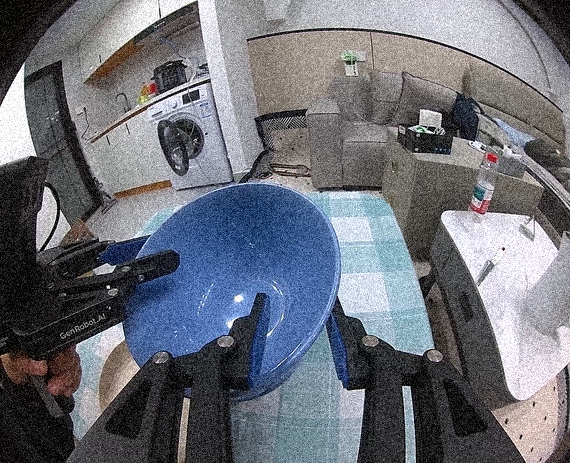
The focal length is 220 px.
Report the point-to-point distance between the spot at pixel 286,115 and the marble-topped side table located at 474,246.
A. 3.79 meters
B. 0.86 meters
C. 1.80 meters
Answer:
C. 1.80 meters
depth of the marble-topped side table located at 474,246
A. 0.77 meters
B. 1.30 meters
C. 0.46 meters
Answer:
C. 0.46 meters
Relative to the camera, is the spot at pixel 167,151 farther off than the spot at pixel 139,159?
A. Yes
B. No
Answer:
B. No
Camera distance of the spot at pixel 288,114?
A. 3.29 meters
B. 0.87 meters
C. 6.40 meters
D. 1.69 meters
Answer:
D. 1.69 meters
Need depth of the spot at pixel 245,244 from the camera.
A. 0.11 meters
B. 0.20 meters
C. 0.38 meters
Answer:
B. 0.20 meters
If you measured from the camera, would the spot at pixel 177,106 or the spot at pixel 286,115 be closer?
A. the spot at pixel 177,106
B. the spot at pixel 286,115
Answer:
A. the spot at pixel 177,106
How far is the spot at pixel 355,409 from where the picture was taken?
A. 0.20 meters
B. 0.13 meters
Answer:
A. 0.20 meters
